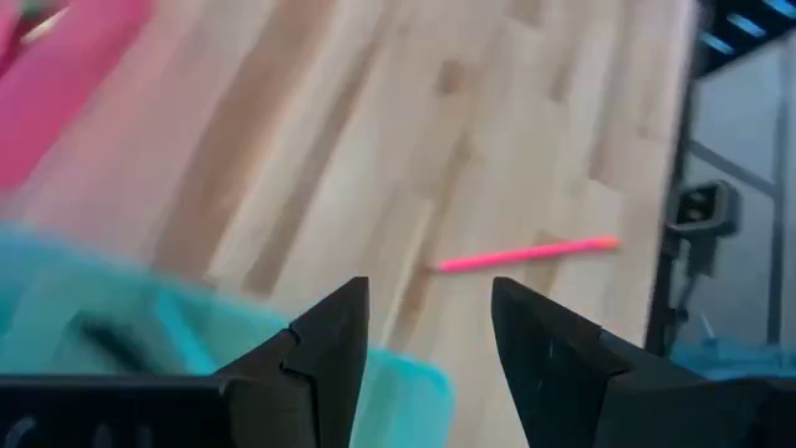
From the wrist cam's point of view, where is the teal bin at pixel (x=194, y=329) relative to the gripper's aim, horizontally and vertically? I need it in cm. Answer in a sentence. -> Adjust 14.2 centimetres to the left and 9.2 centimetres down.
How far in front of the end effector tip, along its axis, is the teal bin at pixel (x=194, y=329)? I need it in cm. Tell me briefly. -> Something like 12.1 centimetres.
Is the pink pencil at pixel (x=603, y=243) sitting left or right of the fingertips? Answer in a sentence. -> The answer is right.
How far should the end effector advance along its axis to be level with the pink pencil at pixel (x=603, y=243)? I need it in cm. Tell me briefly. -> Close to 24.0 centimetres.
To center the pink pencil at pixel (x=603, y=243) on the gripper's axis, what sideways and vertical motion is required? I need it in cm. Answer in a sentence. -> The alignment correction needed for the pink pencil at pixel (x=603, y=243) in the tool frame is 17.2 centimetres to the right and 8.1 centimetres down.
